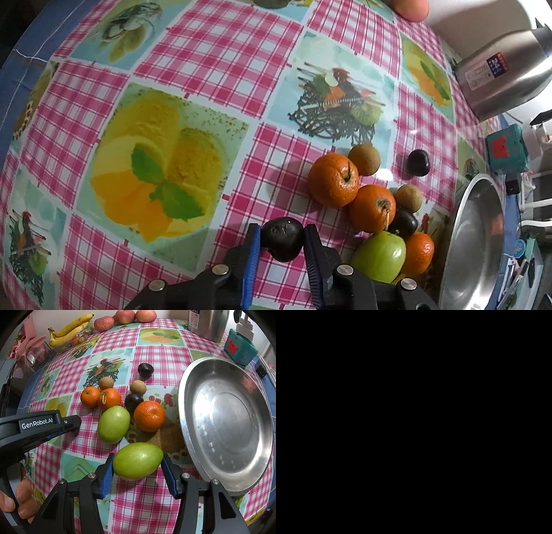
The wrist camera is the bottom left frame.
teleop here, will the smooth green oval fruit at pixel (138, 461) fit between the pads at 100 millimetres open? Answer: yes
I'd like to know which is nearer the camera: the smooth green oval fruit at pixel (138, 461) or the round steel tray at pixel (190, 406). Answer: smooth green oval fruit
